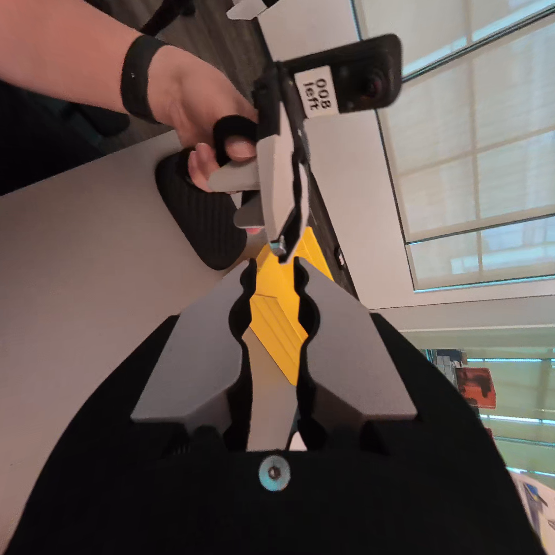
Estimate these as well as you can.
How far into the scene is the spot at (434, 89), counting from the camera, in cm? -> ~225.9 centimeters
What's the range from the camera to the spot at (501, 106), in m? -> ~2.203 meters
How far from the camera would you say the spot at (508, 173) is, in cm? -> ~244.6 centimeters
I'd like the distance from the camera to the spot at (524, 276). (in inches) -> ~116.3 inches
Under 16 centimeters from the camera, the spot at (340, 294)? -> yes
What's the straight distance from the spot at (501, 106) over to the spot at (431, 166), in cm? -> ~60.6 centimeters
